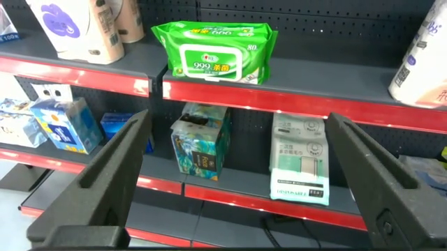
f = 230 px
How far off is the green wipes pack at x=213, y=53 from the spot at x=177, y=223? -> My estimate is 31.2 inches.
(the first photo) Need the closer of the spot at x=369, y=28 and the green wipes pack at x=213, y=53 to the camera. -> That's the green wipes pack at x=213, y=53.
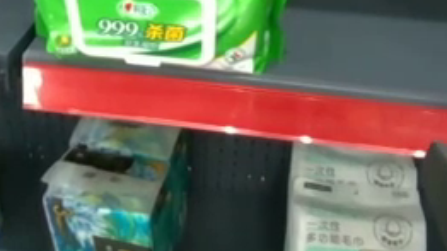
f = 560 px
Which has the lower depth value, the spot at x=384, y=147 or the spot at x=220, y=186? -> the spot at x=384, y=147
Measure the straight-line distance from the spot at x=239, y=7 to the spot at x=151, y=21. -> Around 2.6 inches, point to point.
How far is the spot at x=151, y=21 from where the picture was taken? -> That's 16.7 inches.
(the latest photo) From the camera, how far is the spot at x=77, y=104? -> About 18.2 inches.
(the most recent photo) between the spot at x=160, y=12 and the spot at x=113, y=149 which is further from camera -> The spot at x=113, y=149, by depth.
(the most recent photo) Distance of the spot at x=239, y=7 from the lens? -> That's 16.4 inches.
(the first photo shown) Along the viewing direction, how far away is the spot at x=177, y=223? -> The depth is 38.0 inches.
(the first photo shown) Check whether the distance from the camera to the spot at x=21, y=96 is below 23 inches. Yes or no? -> No
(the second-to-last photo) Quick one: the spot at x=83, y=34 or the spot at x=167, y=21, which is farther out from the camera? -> The spot at x=167, y=21 is more distant.
